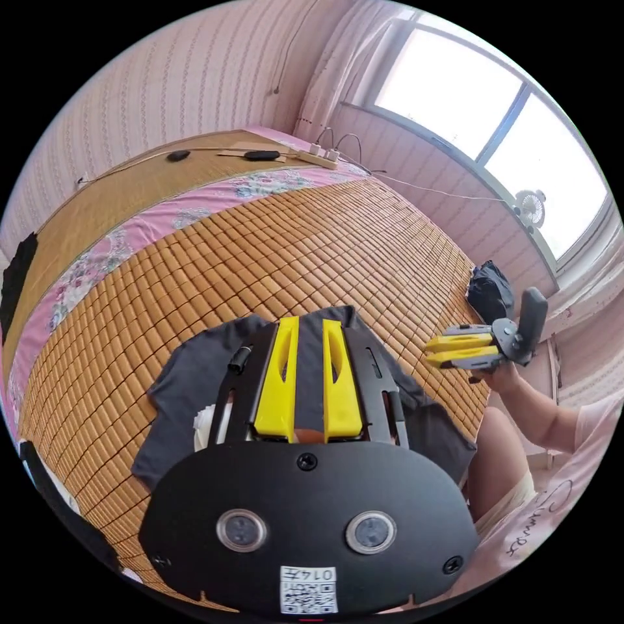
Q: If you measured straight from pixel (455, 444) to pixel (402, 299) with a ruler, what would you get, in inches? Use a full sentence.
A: The Euclidean distance from pixel (455, 444) to pixel (402, 299) measures 14.4 in.
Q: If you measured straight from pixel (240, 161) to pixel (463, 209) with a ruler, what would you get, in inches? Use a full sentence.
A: The Euclidean distance from pixel (240, 161) to pixel (463, 209) measures 60.0 in.
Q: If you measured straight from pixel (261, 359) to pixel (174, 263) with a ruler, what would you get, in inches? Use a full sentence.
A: The Euclidean distance from pixel (261, 359) to pixel (174, 263) measures 13.8 in.
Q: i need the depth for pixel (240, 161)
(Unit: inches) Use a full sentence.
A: Pixel (240, 161) lies at roughly 21.8 in from the camera.
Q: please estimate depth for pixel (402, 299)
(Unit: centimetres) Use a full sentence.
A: From the lens, pixel (402, 299) is about 41.4 cm away.
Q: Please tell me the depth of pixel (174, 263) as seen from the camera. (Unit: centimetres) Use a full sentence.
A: The range from the camera to pixel (174, 263) is 29.3 cm.
